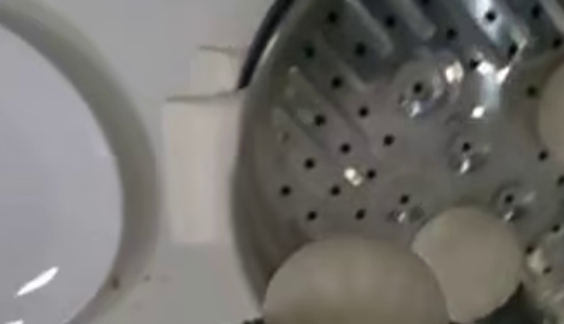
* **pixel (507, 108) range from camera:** 34.9 centimetres
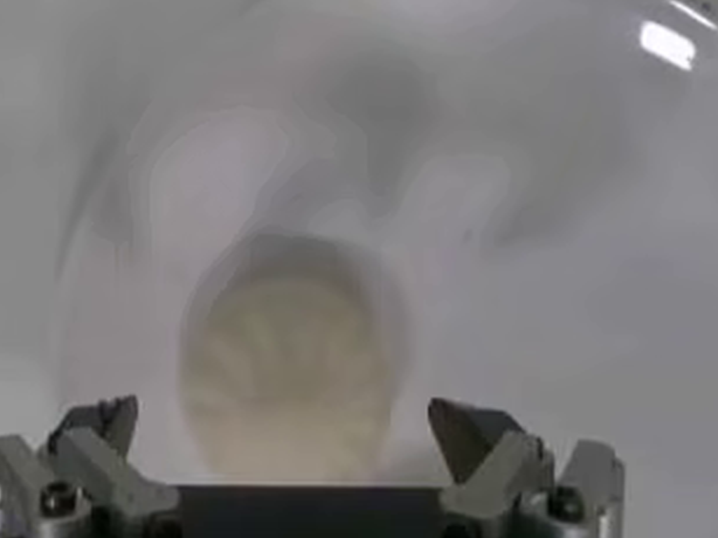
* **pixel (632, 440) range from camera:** 32.7 centimetres
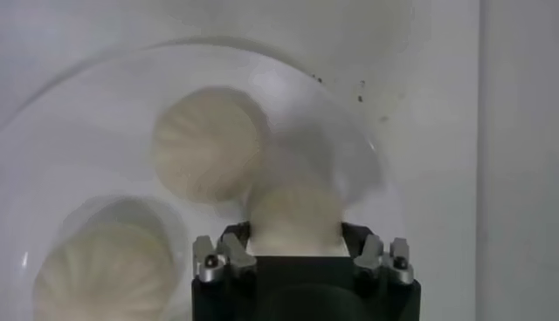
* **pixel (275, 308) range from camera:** 12.3 centimetres
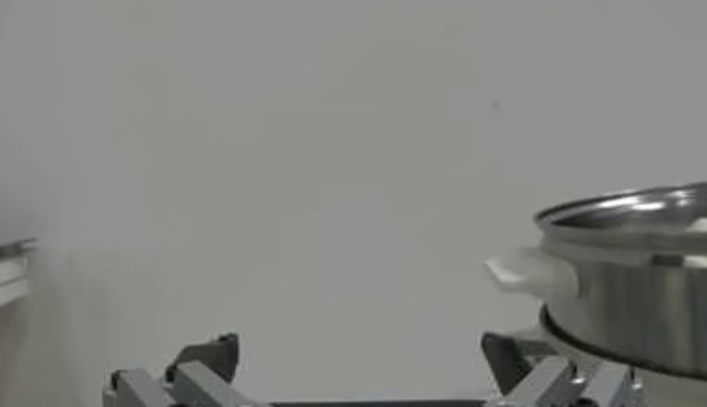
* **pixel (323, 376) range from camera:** 67.6 centimetres
